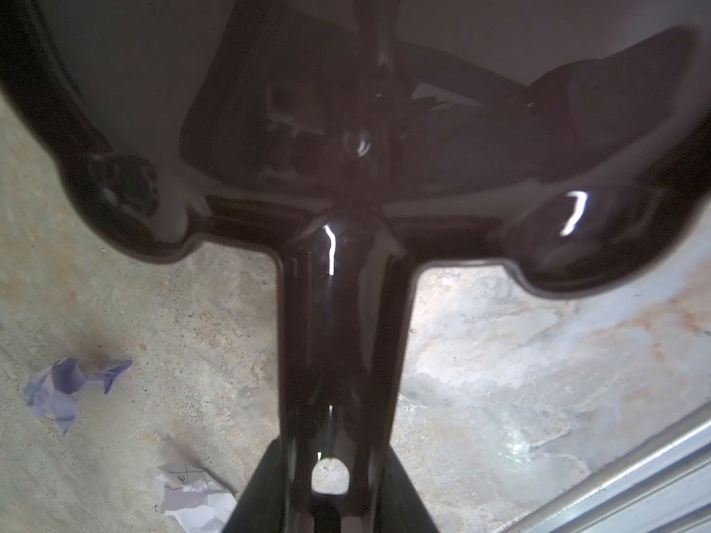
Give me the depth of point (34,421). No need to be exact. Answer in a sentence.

The camera's distance to point (34,421) comes out to 0.17 m.

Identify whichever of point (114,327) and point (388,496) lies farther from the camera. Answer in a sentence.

Comparing point (114,327) with point (388,496), the object at greater depth is point (114,327).

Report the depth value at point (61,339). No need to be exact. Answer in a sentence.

From the viewpoint of this photo, point (61,339) is 0.13 m away.

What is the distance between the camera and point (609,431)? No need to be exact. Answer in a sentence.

The distance from the camera to point (609,431) is 0.13 m.

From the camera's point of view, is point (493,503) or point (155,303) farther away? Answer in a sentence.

Of the pair point (155,303) and point (493,503), the one farther out is point (493,503).

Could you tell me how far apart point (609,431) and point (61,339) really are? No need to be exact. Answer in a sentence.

The real-world distance between point (609,431) and point (61,339) is approximately 0.26 m.

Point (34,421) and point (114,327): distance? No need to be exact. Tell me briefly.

Straight-line distance, point (34,421) to point (114,327): 0.12 m.

